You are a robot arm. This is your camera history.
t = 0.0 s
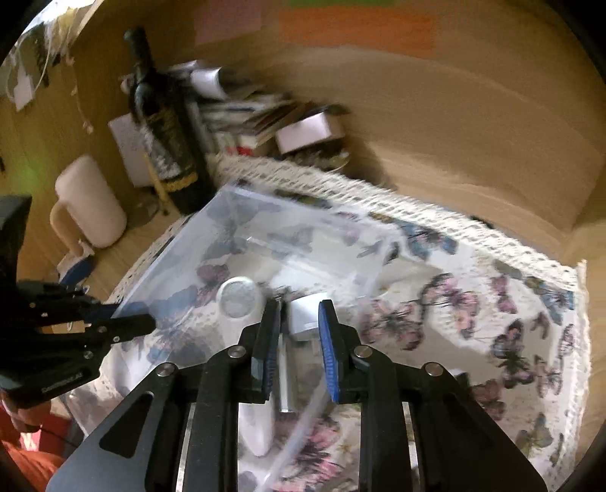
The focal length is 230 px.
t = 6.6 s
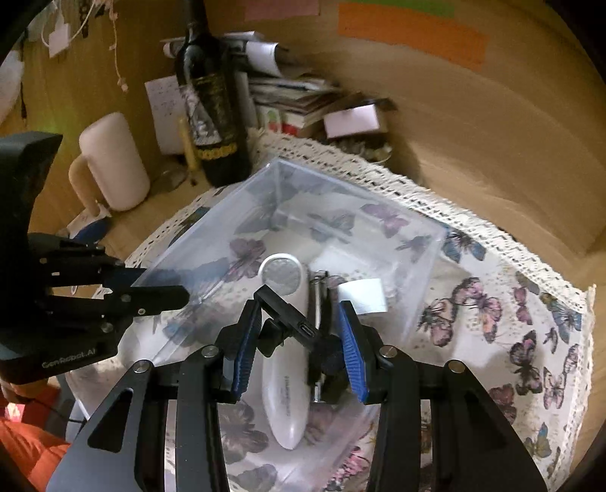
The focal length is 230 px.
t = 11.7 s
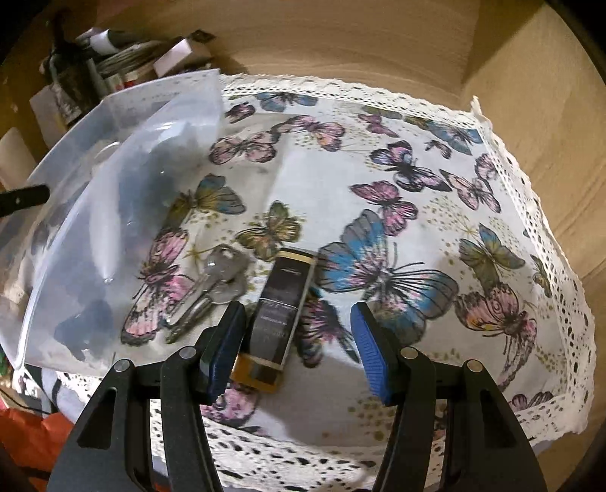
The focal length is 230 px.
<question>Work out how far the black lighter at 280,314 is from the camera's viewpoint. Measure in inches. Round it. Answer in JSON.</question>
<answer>{"estimate_in": 4}</answer>
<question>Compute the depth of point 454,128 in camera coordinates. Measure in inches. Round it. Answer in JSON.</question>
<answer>{"estimate_in": 9}</answer>
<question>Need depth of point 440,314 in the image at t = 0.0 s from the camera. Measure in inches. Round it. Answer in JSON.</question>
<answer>{"estimate_in": 8}</answer>
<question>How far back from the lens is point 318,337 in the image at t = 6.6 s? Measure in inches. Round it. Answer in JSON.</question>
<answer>{"estimate_in": 4}</answer>
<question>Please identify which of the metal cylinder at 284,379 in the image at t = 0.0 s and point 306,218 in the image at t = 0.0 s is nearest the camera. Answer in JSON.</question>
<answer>{"estimate": "metal cylinder at 284,379 in the image at t = 0.0 s"}</answer>
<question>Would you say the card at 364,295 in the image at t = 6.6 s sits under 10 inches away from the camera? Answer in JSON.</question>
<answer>{"estimate": true}</answer>
